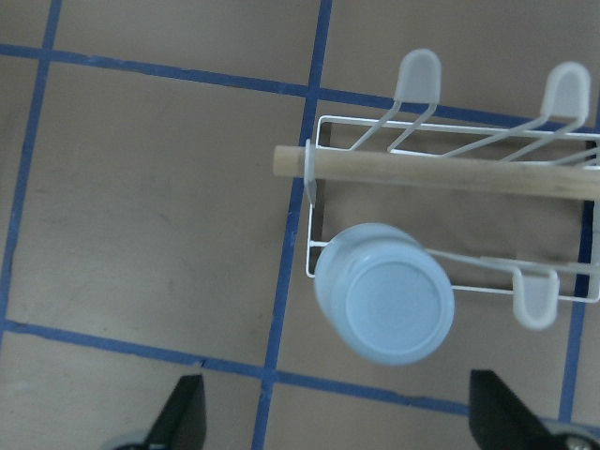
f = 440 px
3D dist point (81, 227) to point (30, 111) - 11.3 cm.
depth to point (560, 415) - 34.5 cm.
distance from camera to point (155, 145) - 37.2 cm.
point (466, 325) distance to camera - 35.2 cm.
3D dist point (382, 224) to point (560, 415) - 20.7 cm.
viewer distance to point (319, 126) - 35.2 cm.
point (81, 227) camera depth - 37.4 cm.
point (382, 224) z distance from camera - 35.4 cm.
